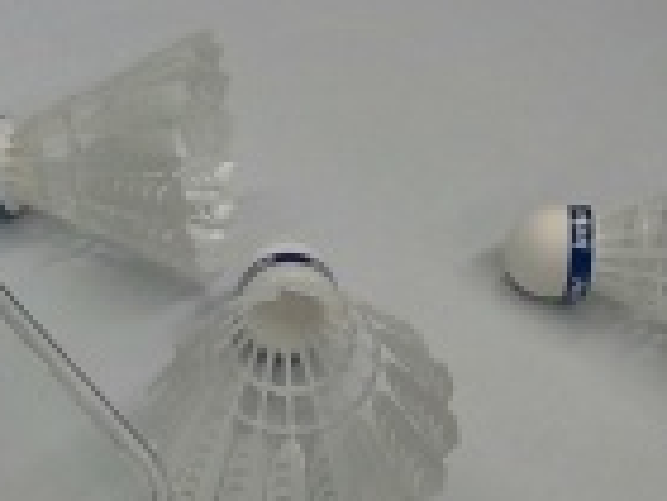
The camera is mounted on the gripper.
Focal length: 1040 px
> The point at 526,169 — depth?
36.5 cm.
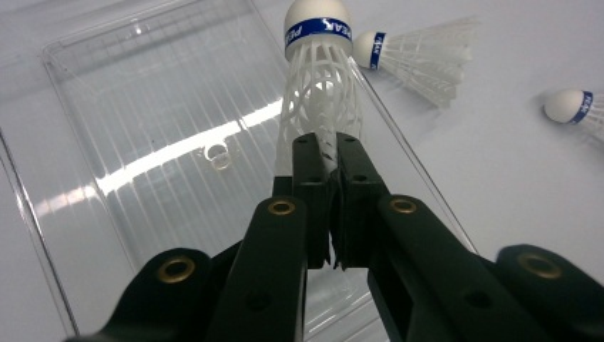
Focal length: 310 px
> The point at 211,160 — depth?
20.8 cm.
